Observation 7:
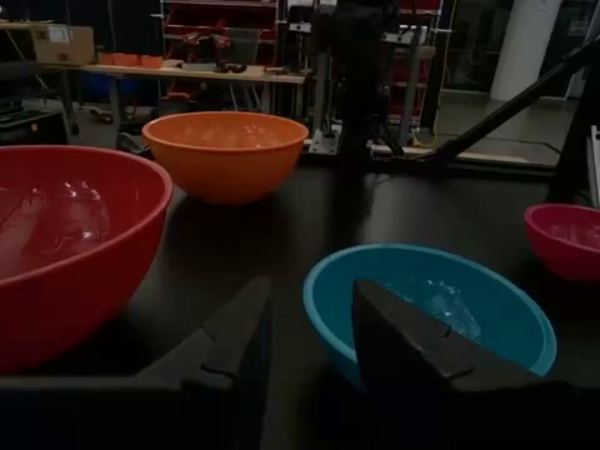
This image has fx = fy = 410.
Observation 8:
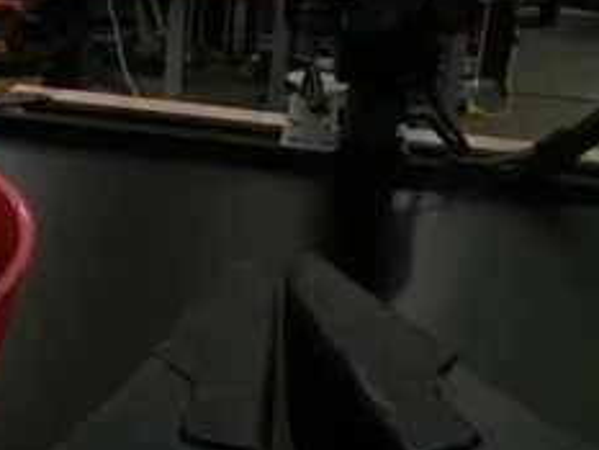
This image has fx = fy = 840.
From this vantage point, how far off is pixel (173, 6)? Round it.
Depth: 118 in.
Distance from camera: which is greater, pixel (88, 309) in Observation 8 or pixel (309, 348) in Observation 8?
Farther: pixel (88, 309) in Observation 8
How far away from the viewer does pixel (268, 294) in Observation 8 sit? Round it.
Close to 4 in.
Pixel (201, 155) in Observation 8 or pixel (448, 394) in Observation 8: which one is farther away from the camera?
Pixel (201, 155) in Observation 8 is more distant.
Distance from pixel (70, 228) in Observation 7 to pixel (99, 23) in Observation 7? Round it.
Just about 151 in.
